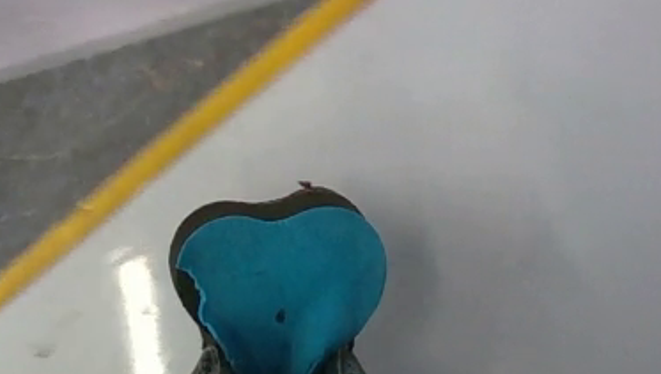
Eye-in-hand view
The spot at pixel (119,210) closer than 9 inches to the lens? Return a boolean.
True
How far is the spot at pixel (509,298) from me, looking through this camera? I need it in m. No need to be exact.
~0.18 metres
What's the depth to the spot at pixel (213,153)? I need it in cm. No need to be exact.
~17 centimetres
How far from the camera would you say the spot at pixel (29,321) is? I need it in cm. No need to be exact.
~18 centimetres
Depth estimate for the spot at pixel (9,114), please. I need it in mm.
~514 millimetres
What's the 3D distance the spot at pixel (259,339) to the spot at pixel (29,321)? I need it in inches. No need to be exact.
~3 inches
